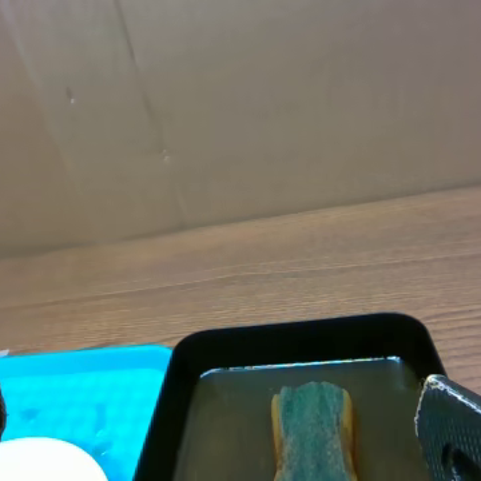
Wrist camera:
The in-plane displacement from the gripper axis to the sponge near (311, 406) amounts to 6.6 cm to the right and 14.4 cm down.
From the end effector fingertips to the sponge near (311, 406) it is 21.0 cm.
